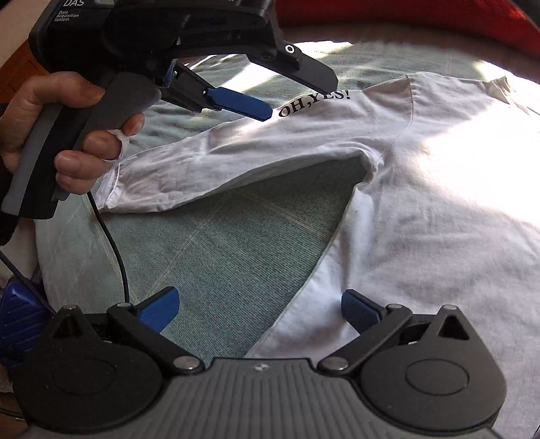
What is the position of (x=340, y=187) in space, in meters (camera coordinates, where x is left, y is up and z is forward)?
(-0.064, 0.036, 0.194)

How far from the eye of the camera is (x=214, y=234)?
226 mm

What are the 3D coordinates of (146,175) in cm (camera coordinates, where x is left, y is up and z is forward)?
(16.2, 8.0, 32.5)

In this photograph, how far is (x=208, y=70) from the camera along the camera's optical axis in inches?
18.12

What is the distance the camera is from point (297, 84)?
300 mm

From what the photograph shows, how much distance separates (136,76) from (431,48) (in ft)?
1.333

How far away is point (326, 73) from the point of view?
0.115 m

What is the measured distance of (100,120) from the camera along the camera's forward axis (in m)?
0.108

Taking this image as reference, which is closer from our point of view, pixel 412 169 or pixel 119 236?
pixel 412 169

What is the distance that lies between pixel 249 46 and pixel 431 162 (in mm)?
160

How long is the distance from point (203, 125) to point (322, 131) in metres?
0.185

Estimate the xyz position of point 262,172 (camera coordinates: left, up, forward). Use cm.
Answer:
(-0.1, 5.3, 22.0)

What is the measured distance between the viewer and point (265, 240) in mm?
201

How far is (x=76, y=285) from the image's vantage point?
0.960ft

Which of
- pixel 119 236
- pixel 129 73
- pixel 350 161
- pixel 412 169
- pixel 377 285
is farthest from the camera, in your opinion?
pixel 119 236

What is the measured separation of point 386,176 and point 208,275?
16.6 centimetres

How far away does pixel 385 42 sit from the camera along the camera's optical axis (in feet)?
0.935

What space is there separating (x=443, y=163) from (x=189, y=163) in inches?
10.78

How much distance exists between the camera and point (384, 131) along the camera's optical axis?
0.199 meters

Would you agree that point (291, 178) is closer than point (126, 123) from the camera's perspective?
No

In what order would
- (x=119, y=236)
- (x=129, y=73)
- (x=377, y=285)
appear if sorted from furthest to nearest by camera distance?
1. (x=119, y=236)
2. (x=377, y=285)
3. (x=129, y=73)

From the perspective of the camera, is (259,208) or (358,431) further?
(259,208)

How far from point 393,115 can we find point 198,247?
0.232 meters
